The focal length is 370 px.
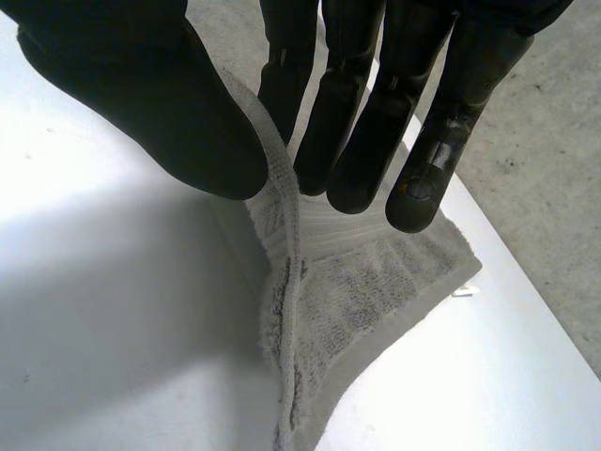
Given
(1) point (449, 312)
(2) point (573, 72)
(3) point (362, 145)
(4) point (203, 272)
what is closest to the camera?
(3) point (362, 145)

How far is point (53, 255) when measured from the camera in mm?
141

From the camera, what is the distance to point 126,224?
16.5 cm

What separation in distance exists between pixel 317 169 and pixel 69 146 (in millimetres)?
114

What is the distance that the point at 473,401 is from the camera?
27.8 centimetres

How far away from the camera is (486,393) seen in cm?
29.9

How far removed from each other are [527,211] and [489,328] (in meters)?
0.303

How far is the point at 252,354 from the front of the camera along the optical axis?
17.1 centimetres

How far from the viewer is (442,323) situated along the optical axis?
12.25 inches

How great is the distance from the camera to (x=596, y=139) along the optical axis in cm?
52.3

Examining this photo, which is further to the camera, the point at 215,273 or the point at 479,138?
the point at 479,138

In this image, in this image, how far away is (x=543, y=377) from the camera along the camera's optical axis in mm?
403

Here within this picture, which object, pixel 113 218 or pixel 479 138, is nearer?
pixel 113 218

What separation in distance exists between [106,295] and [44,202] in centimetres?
4.6

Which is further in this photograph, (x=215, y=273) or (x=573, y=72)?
(x=573, y=72)

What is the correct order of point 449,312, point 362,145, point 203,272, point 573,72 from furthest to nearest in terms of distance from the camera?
point 573,72 > point 449,312 > point 203,272 > point 362,145

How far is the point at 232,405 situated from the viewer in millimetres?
154

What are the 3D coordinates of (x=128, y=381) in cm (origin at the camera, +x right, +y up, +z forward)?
(-6.2, -5.8, 13.5)

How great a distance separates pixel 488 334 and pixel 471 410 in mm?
114

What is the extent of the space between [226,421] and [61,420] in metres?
0.059

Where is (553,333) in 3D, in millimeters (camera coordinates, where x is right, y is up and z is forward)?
(365, -158, 522)

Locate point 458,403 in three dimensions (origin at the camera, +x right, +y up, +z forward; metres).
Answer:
(0.116, -0.131, 0.264)

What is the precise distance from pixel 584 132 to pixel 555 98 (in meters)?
0.066
